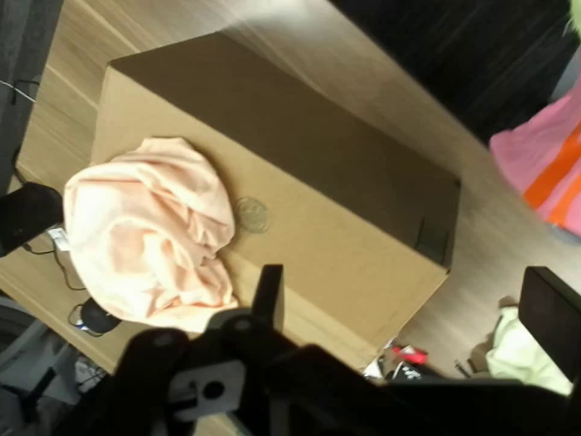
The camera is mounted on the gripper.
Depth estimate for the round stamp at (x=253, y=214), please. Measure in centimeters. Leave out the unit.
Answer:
55.1
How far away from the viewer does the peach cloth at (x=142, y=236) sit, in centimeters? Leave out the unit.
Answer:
55.2
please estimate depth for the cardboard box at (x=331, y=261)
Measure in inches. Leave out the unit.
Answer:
21.7
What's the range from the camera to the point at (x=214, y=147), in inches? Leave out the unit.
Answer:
20.5
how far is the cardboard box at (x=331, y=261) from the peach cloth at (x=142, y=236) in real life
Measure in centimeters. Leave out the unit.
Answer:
23.2
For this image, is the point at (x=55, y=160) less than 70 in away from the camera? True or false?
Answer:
True
